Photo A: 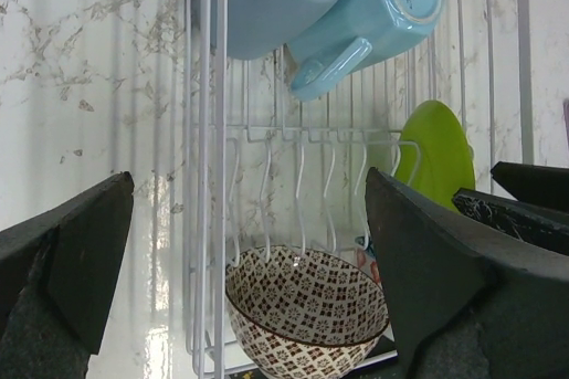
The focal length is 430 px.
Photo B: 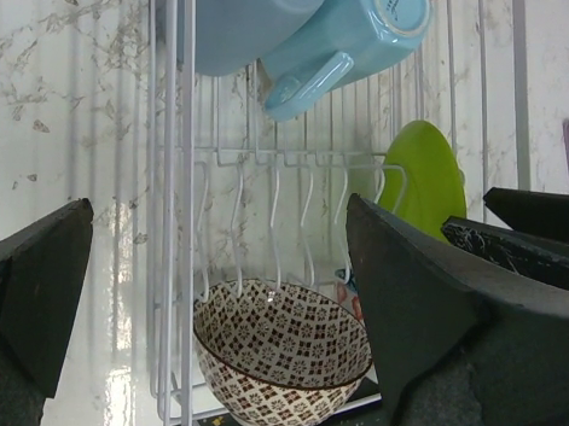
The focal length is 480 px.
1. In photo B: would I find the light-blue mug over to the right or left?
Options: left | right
right
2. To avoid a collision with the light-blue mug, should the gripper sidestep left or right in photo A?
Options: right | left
left
